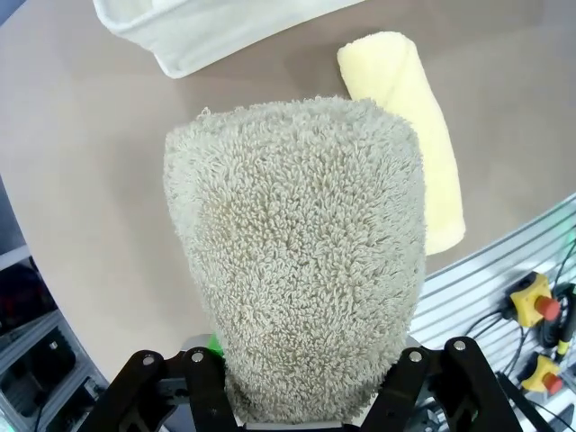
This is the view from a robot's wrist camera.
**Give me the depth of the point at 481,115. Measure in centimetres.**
32.0

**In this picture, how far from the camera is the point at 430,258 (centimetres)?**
35.3

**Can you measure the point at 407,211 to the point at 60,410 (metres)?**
1.673

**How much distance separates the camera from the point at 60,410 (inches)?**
41.1

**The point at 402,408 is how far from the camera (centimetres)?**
7.5

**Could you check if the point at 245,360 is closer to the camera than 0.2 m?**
yes

